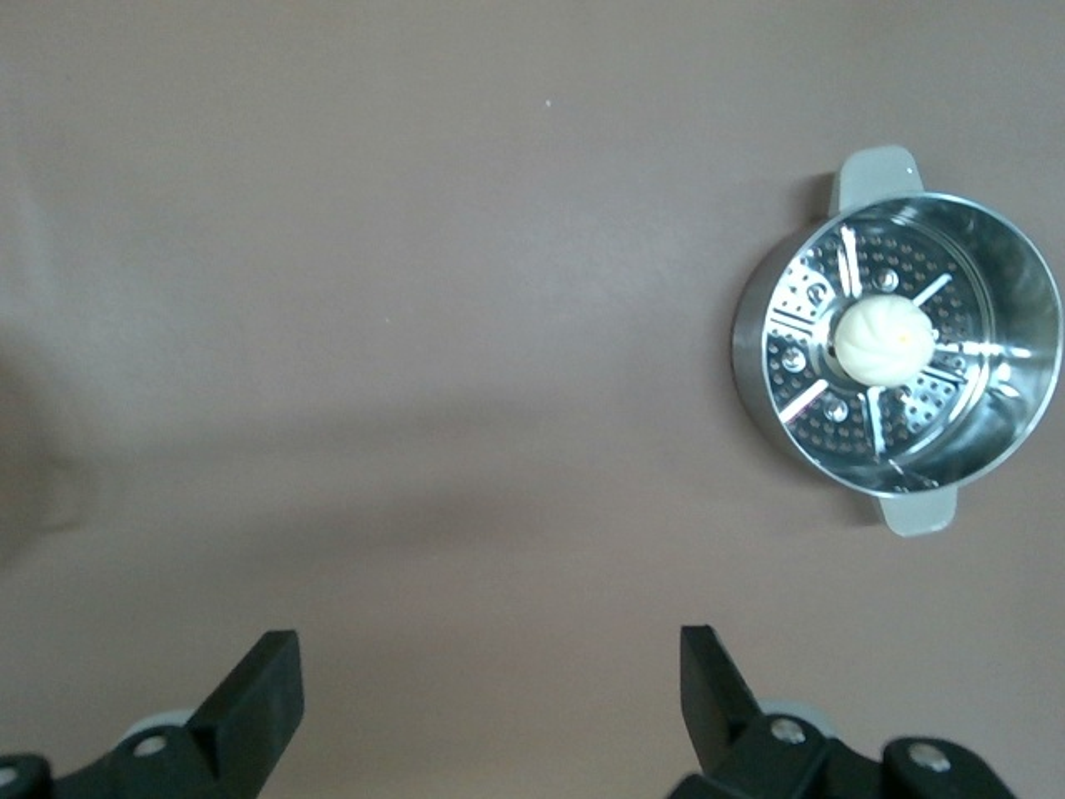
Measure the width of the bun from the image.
76 millimeters
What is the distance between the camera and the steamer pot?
568 millimeters
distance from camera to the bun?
528 millimeters
